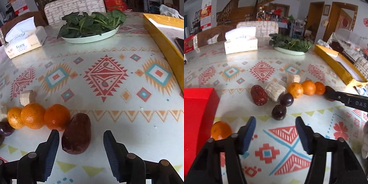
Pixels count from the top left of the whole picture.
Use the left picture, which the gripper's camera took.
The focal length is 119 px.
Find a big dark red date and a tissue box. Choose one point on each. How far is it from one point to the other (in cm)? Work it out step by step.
Big dark red date: pixel (76, 135), depth ~ 11.1 cm
Tissue box: pixel (24, 42), depth ~ 31.4 cm
Gap across the image ~ 28.3 cm
Depth gap = 31.4 - 11.1 = 20.3 cm
Distance = sqrt(gap across the image**2 + depth gap**2) = sqrt(28.3**2 + 20.3**2) = 34.8 cm
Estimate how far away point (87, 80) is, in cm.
19.1
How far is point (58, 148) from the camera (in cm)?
13.5
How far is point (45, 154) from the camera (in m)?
0.077
